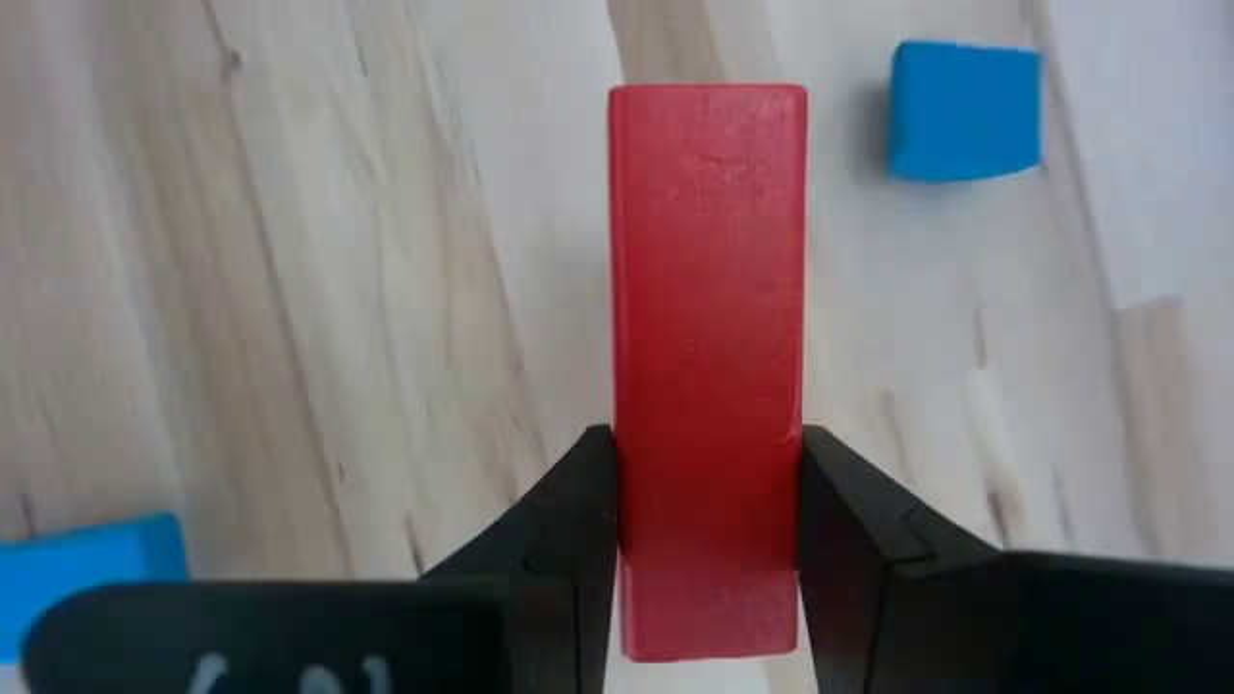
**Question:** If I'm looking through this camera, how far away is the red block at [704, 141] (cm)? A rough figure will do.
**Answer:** 9

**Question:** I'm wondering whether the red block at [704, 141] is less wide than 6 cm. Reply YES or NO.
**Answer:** YES.

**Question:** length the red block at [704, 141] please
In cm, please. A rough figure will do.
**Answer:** 9

